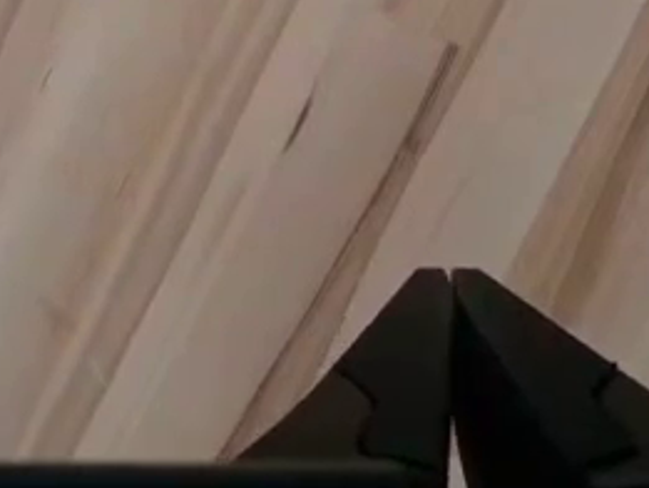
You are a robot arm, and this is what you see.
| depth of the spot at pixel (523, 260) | 267 mm |
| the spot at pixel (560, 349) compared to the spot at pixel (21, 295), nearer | The spot at pixel (560, 349) |
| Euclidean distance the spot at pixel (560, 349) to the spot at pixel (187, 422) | 250 mm |
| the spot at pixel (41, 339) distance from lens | 335 mm |
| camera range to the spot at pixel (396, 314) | 90 mm |
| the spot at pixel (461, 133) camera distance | 274 mm |
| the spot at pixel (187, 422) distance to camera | 313 mm |
